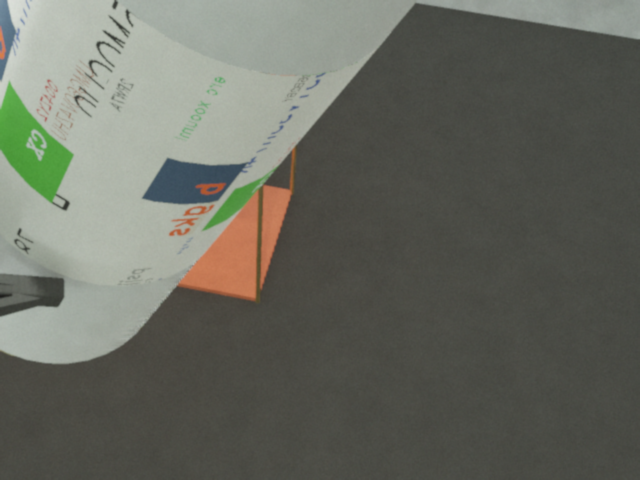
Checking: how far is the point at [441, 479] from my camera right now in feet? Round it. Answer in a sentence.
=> Measured from the camera, the point at [441, 479] is 5 feet away.
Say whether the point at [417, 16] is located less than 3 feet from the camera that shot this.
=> no
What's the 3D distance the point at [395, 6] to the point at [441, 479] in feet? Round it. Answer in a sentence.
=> The 3D distance between the point at [395, 6] and the point at [441, 479] comes to 4 feet.
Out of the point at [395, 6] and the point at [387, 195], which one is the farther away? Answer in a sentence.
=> Of the pair the point at [395, 6] and the point at [387, 195], the one farther out is the point at [387, 195].
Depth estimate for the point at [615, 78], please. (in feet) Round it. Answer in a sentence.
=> From the lens, the point at [615, 78] is about 7 feet away.
